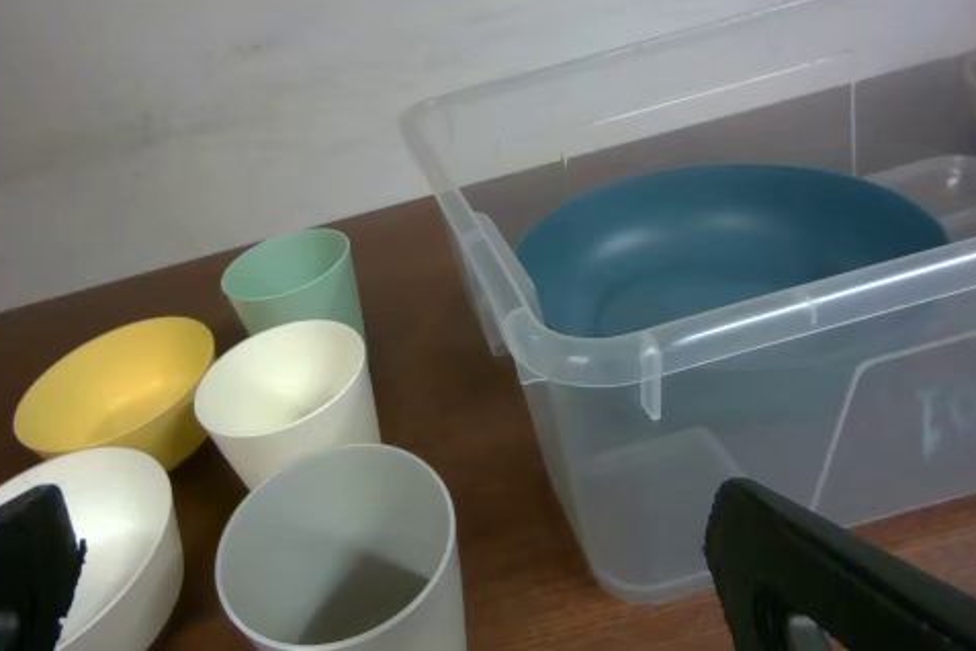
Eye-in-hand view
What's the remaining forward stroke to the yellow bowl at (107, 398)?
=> 282 millimetres
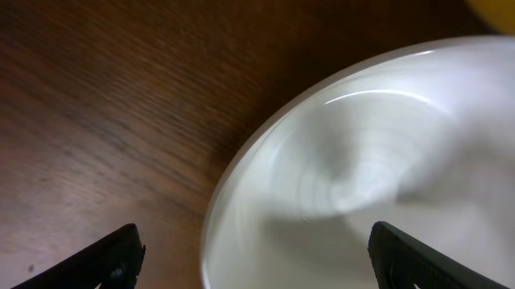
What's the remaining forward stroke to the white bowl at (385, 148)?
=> 26 millimetres
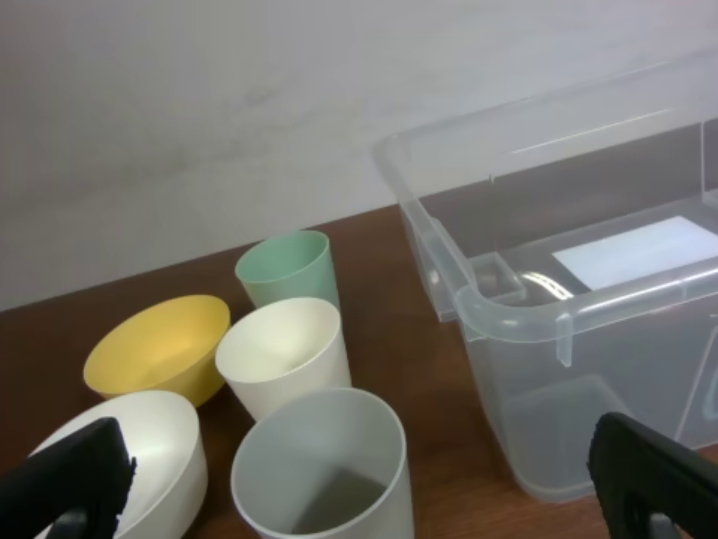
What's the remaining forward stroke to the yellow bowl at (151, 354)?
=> 282 millimetres
